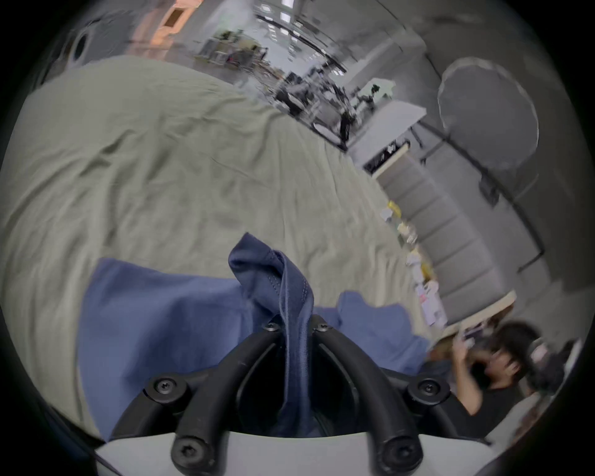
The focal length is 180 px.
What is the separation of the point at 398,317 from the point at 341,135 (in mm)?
3035

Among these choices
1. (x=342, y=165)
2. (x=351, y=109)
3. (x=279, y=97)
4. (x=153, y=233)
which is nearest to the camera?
(x=153, y=233)

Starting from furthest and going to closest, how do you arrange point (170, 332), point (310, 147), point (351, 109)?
point (351, 109)
point (310, 147)
point (170, 332)

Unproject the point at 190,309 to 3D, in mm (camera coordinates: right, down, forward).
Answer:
(-86, 56, 116)

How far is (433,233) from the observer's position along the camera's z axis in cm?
75.6

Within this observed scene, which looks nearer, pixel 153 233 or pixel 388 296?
pixel 153 233

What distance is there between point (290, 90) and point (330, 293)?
165.41 inches

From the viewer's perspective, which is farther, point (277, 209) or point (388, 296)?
point (388, 296)

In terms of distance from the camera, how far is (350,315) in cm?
23.5

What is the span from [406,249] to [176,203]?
0.816 m

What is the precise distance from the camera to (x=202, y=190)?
0.201m

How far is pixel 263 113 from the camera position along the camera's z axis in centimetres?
55.4

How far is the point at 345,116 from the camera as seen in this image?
91.83 inches

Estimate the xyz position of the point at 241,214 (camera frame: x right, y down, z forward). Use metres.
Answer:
(-0.075, -0.031, 0.224)

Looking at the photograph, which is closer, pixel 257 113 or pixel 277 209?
pixel 277 209

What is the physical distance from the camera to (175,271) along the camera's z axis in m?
0.133

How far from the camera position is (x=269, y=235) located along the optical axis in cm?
23.6

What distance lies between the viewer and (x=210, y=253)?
0.168 meters

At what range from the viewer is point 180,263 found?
0.461ft

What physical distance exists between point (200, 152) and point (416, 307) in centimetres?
66.4

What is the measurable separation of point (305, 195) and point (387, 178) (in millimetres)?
1020

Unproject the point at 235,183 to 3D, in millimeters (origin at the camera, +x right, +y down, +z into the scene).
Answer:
(-95, -84, 249)

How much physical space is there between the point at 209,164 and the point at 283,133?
1.329 feet
